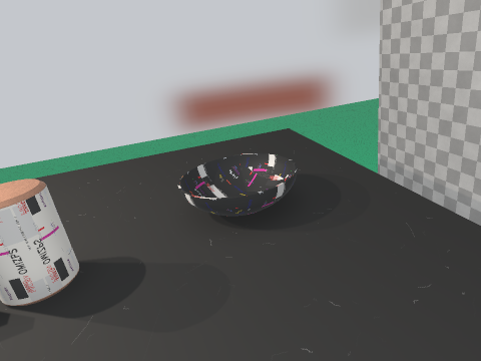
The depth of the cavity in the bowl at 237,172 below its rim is 48mm.
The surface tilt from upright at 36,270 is 0°.
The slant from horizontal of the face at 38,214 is 90°.
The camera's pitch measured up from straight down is 68°.
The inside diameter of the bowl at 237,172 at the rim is 162mm.
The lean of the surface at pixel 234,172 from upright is 44°.
